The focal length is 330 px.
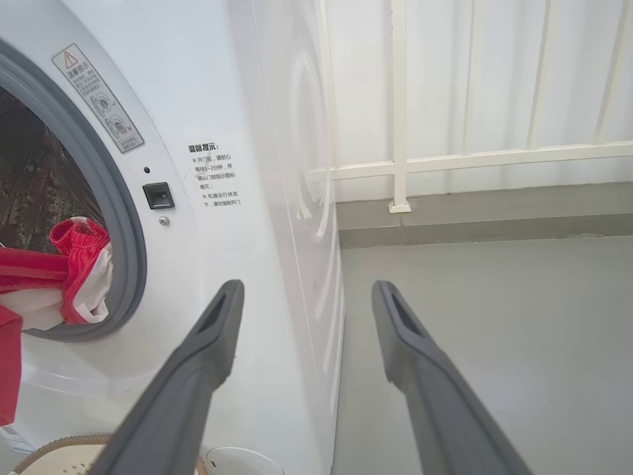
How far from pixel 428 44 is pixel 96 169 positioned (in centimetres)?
102.9

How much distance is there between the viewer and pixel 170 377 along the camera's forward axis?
0.224 feet

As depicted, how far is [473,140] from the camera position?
3.557 ft

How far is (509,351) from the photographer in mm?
645

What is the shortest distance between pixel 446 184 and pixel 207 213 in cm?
111.6

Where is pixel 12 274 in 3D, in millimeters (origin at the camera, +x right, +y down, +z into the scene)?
(-279, 33, 273)

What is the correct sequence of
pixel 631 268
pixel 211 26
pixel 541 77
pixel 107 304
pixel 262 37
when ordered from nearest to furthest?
pixel 211 26 < pixel 262 37 < pixel 107 304 < pixel 631 268 < pixel 541 77

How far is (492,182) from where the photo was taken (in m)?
1.184

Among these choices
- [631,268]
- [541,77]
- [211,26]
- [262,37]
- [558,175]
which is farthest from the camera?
[558,175]

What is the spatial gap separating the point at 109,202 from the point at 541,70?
1.162 m

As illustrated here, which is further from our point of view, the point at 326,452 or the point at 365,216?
the point at 365,216

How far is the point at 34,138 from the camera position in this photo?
0.570 metres

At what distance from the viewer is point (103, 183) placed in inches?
10.28

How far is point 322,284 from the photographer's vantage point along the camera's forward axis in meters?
0.445

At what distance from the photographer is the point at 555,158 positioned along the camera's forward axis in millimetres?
1041

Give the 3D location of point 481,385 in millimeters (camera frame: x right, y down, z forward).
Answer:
(297, 268, 580)

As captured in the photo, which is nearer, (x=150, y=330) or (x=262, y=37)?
(x=262, y=37)

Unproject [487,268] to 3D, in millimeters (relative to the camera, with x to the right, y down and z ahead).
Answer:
(468, 86, 910)

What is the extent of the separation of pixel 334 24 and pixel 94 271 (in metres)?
0.987

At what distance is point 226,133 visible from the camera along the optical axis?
217mm

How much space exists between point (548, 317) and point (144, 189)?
32.35 inches

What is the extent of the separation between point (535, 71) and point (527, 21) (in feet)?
0.441

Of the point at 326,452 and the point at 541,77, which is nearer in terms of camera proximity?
the point at 326,452
